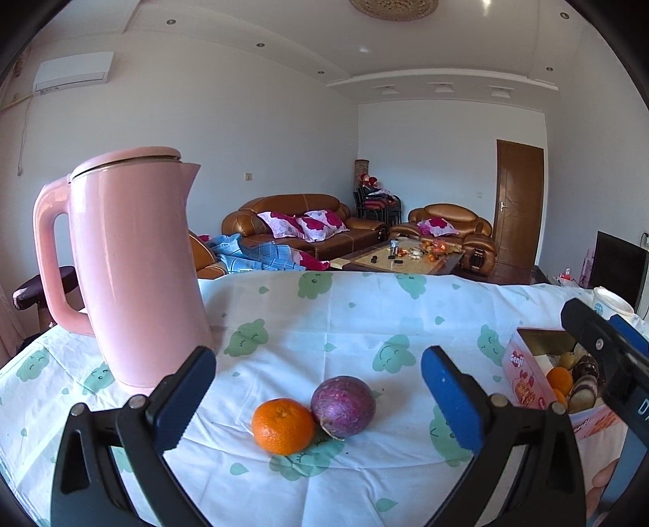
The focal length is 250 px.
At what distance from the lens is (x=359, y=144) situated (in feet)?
13.987

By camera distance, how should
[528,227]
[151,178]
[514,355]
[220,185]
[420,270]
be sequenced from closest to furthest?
[151,178]
[514,355]
[420,270]
[220,185]
[528,227]

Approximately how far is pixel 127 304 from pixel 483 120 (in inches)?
188.61

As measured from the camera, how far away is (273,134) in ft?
9.089

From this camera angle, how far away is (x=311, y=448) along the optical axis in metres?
0.157

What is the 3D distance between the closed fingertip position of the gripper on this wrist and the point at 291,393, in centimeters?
11.4

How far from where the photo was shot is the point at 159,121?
1.635 meters

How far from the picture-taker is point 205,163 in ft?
7.165

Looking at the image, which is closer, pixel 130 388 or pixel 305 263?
pixel 130 388

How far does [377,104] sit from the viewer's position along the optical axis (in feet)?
12.446

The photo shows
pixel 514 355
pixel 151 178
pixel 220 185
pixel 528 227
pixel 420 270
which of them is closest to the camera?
pixel 151 178

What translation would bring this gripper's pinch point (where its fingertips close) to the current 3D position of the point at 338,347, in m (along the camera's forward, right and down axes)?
(0.153, 0.025, 0.047)

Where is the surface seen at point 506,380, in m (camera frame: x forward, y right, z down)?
(0.204, 0.216, 0.118)

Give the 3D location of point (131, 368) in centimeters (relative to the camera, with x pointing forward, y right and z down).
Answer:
(17.7, -17.8, 8.7)

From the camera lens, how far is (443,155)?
11.338 feet

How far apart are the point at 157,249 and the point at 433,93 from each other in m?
4.613

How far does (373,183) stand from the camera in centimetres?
408.6

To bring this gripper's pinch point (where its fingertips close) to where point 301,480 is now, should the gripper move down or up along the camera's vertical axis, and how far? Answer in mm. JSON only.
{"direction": "down", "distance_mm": 107}

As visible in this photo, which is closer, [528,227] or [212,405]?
[212,405]

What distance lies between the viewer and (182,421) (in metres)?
0.068

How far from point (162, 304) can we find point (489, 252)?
338.9cm

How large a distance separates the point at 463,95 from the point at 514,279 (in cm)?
306.4

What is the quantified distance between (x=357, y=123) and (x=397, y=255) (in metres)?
3.628

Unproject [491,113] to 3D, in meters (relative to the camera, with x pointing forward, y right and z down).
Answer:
(2.687, 2.937, -2.762)

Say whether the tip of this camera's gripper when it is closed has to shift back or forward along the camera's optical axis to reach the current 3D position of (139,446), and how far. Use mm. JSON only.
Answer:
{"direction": "back", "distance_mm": 90}

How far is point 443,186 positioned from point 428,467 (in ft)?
14.397

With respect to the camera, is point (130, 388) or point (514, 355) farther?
point (514, 355)
